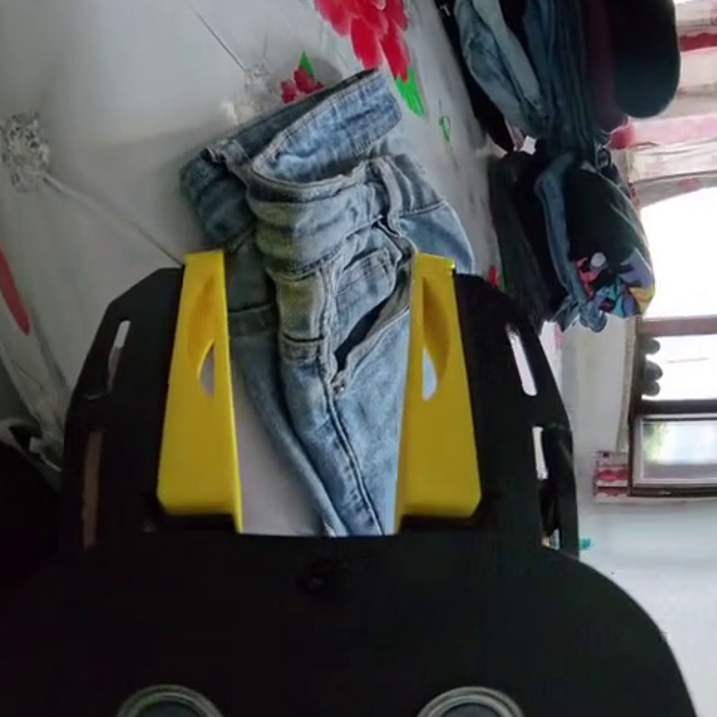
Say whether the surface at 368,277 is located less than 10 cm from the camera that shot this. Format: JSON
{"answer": false}
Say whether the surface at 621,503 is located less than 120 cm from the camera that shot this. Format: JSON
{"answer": false}
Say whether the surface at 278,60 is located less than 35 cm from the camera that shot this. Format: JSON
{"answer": true}
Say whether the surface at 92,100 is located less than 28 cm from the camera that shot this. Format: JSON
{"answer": true}
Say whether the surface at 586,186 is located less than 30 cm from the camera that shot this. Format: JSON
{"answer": false}
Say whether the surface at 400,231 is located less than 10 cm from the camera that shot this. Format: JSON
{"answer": false}
